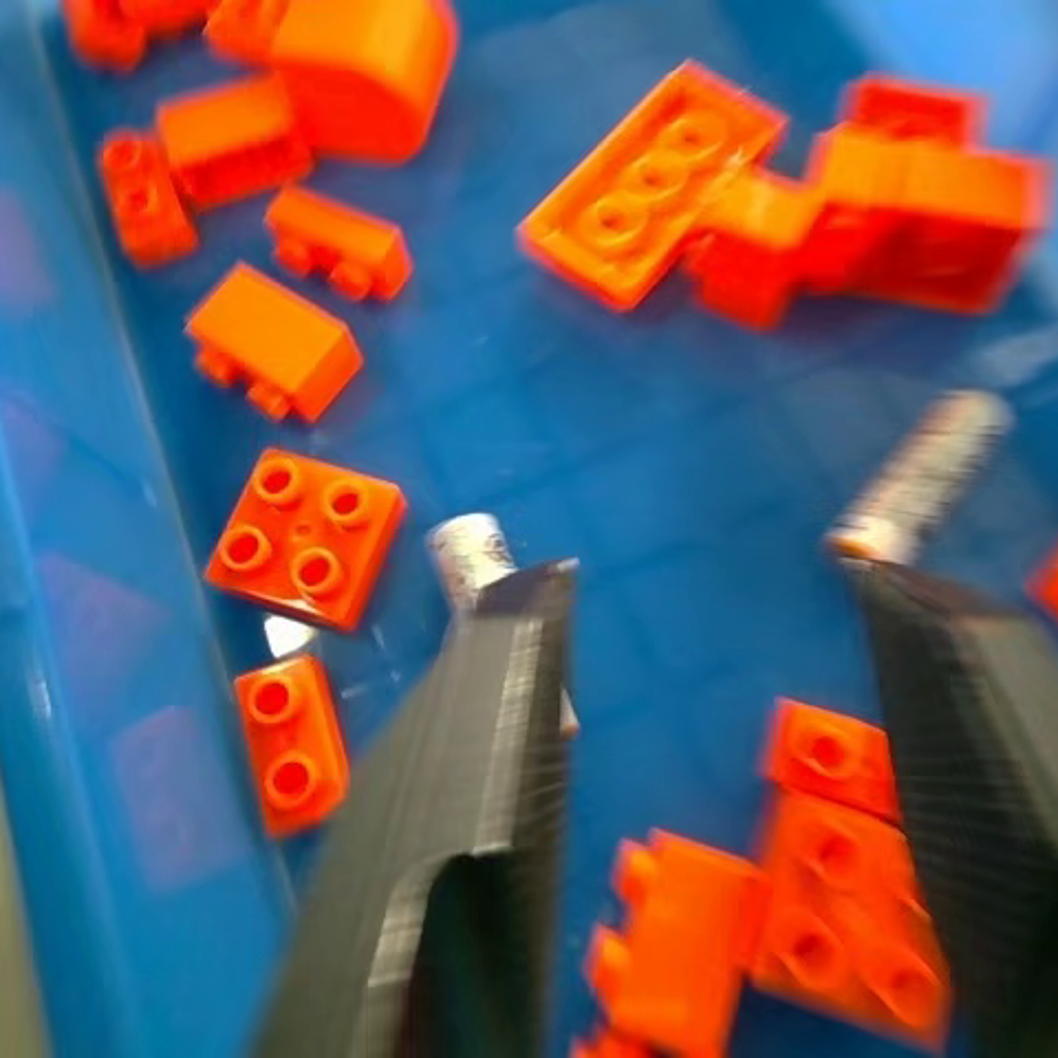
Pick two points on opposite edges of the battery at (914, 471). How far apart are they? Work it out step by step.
Real size ≈ 1.5 cm
Endpoints: (891, 454), (954, 499)
Size in pixels = √((954 - 891)² + (499 - 454)²) = 77 px
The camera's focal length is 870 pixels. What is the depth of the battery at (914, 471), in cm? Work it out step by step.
Distance from the camera = focal length × real size / size in pixels = 870 × 1.5 / 77 = 16.9 cm
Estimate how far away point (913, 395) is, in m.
0.182
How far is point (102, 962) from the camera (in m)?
0.099
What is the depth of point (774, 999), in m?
0.137
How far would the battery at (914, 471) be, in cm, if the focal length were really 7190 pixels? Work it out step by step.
Distance from the camera = focal length × real size / size in pixels = 7190 × 1.5 / 77 = 140.1 cm
